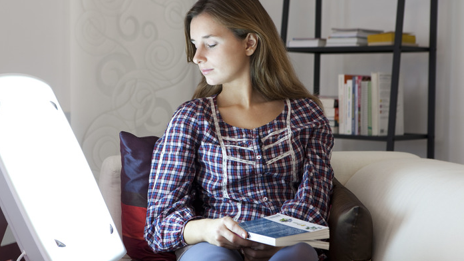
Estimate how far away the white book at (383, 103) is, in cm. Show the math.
Endpoints: (385, 72), (385, 135)
True size: about 30.9 cm
Size in the image = 135 - 72 = 63 px
Focal length: about 560 px
Depth = focal length * true size / size in the image = 560 * 30.9 / 63 = 274.7 cm
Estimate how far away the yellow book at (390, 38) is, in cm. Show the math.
Endpoints: (367, 38), (415, 38)
True size: about 23.5 cm
Size in the image = 415 - 367 = 48 px
Depth = focal length * true size / size in the image = 560 * 23.5 / 48 = 274.2 cm
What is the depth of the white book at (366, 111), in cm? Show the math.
Endpoints: (366, 80), (365, 135)
True size: about 27.3 cm
Size in the image = sqrt((366 - 365)^2 + (135 - 80)^2) = 55 px
Depth = focal length * true size / size in the image = 560 * 27.3 / 55 = 278.0 cm
